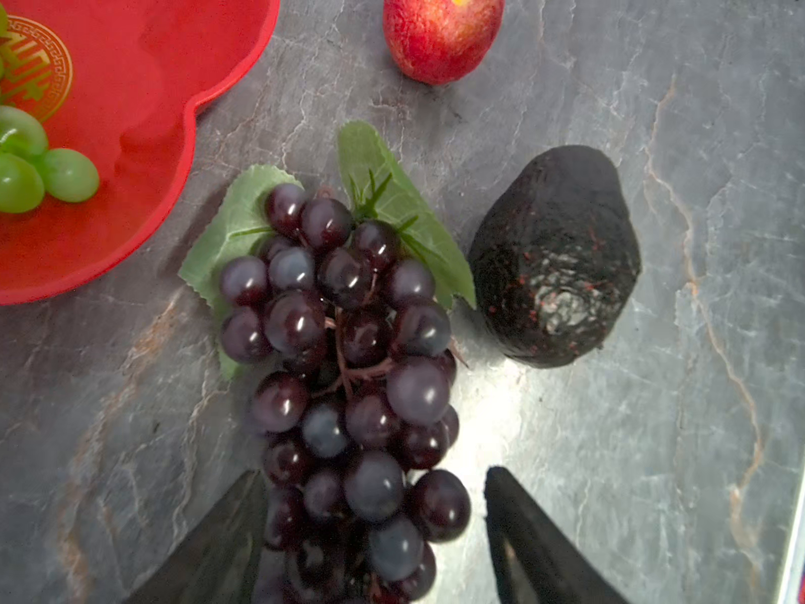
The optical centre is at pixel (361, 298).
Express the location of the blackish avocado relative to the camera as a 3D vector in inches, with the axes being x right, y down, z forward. [2.5, -0.4, 4.5]
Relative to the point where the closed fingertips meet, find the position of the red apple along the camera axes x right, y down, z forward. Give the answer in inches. [1.2, -6.2, 2.0]
